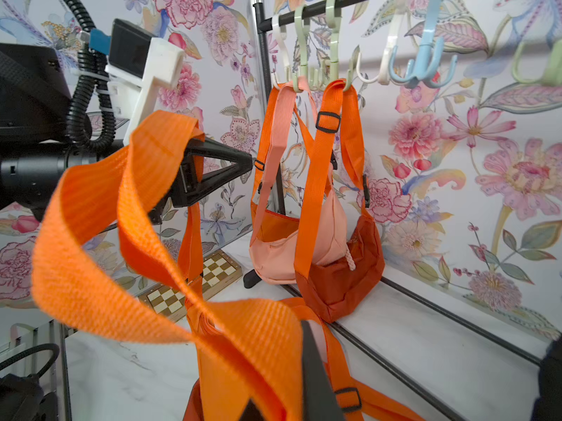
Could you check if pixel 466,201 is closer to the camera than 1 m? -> Yes
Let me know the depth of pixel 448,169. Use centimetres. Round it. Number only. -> 51
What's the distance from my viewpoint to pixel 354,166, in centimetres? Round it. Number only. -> 48
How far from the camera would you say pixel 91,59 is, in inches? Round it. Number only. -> 7
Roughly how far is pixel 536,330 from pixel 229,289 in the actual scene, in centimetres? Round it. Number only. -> 70
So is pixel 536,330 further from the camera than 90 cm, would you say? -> No
